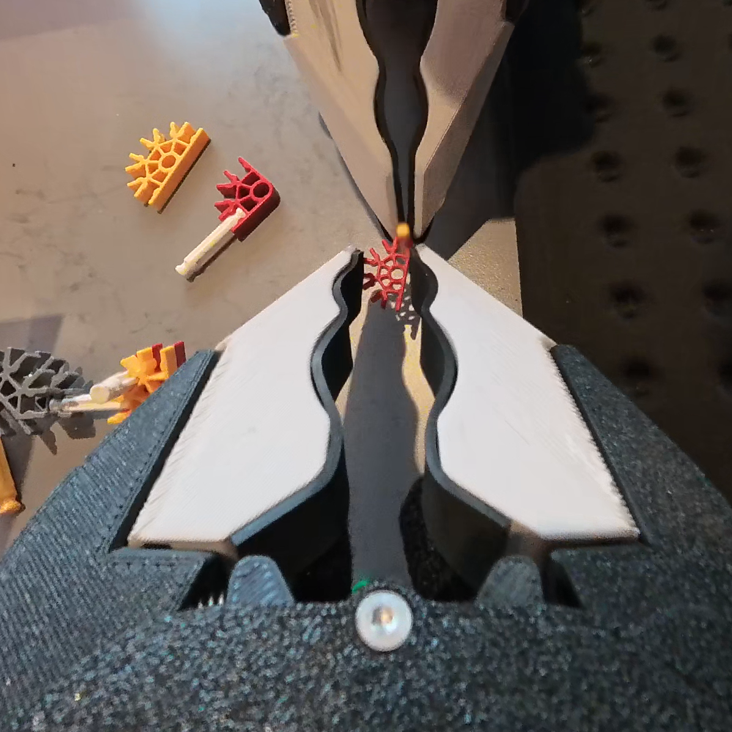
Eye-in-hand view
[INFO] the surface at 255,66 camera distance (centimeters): 20.1
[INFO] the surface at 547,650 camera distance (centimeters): 5.2
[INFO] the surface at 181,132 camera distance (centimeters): 19.5
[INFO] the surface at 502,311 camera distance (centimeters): 10.3
